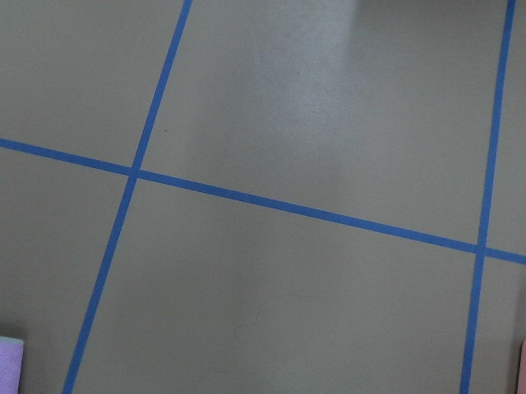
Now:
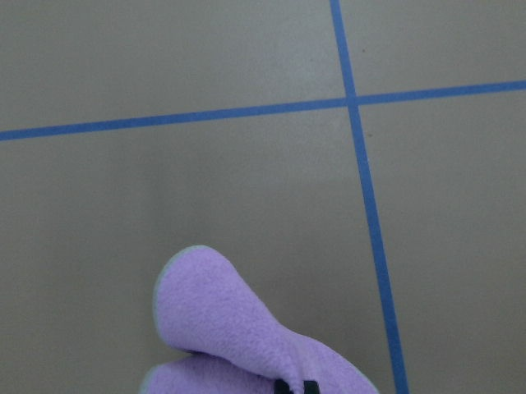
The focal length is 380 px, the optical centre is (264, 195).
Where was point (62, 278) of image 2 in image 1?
out of view
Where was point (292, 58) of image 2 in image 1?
[104, 118]
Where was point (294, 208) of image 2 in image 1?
[47, 248]
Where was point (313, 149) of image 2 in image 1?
[84, 204]
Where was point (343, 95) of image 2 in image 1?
[130, 165]
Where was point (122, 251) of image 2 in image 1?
out of view
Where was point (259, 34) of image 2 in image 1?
[87, 86]
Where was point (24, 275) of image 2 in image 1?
out of view
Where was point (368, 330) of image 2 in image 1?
[58, 360]
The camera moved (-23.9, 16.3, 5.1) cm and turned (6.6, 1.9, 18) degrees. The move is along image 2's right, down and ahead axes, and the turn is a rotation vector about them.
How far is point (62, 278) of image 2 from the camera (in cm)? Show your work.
Same point in image 1: out of view, so can't triangulate
Estimated depth ≈ 32.7 cm
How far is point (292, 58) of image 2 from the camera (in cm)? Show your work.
Same point in image 1: (104, 118)
Lens distortion: small
With the camera's turn undone = (104, 118) rotated by (-6.6, -1.9, -18) degrees = (81, 216)
Shift in x = 81 - 292 = -211 px
Pixels from centre = 81 - 264 = -183 px
Depth = (focal length · move right - pixels from centre · move ahead) / shift = (380 · (-23.9) - (-183) · 5.1) / (-211) = (-9082 - (-933.3)) / (-211) = -8148.7 / (-211) = 38.6 cm
